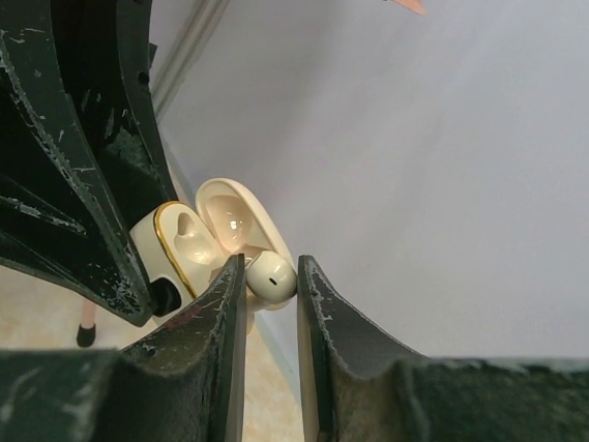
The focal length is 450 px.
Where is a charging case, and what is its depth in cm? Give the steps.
Location: (187, 238)
Opposite edges: (146, 269), (268, 215)
Span in pixels = √((268 − 146)² + (269 − 215)²) = 133 px
Actual span ≈ 4.5 cm
Depth = focal length × actual span ÷ span in pixels = 450 × 4.5 ÷ 133 = 15.2 cm
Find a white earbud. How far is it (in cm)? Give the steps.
Location: (269, 274)
Opposite edges: (258, 254), (283, 301)
Span in pixels = √((283 − 258)² + (301 − 254)²) = 53 px
Actual span ≈ 1.6 cm
Depth = focal length × actual span ÷ span in pixels = 450 × 1.6 ÷ 53 = 13.6 cm
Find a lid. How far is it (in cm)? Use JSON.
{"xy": [239, 223], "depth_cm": 15.8}
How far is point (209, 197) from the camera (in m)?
0.158
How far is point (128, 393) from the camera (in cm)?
3.5
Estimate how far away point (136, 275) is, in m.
0.147
